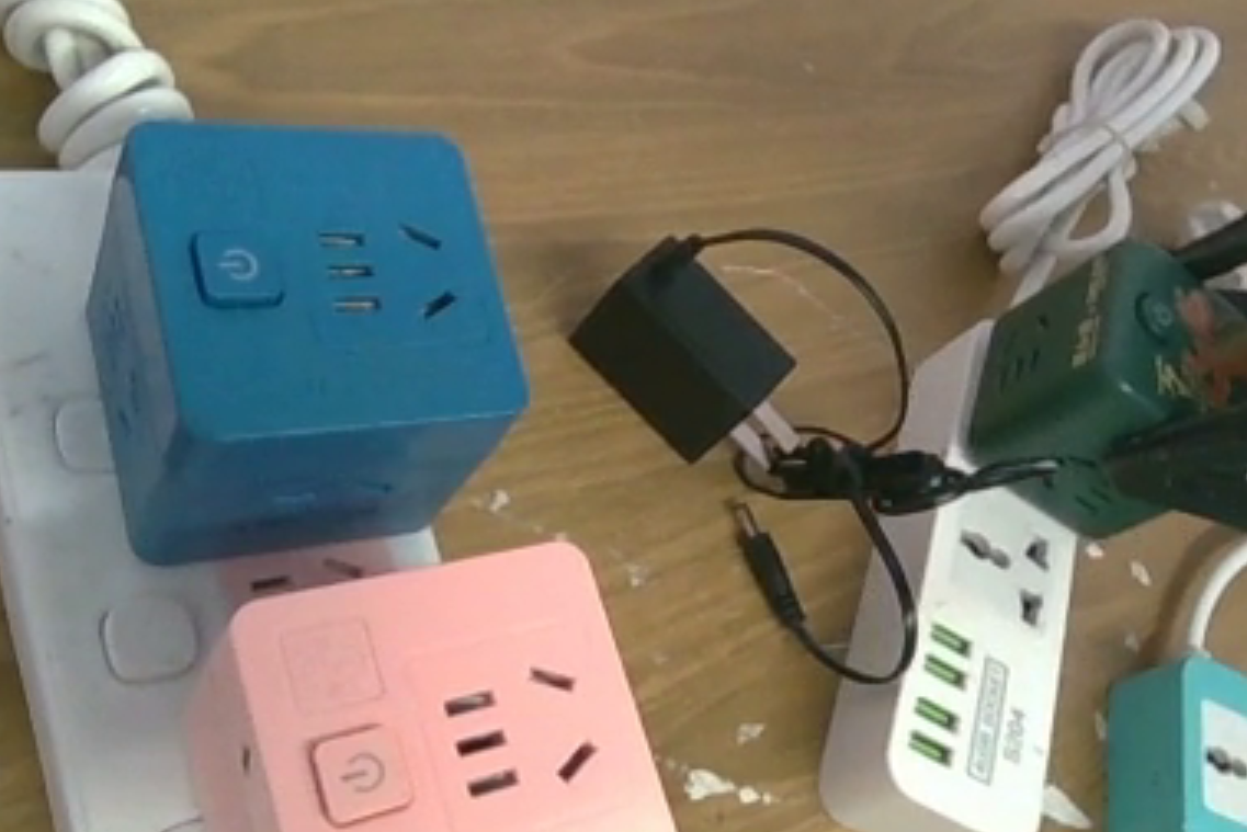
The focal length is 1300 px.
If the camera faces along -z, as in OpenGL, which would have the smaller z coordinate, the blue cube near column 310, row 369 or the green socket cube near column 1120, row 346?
the green socket cube
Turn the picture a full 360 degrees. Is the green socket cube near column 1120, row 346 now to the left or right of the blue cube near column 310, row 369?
right
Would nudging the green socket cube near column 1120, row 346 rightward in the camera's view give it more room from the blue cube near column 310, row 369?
yes
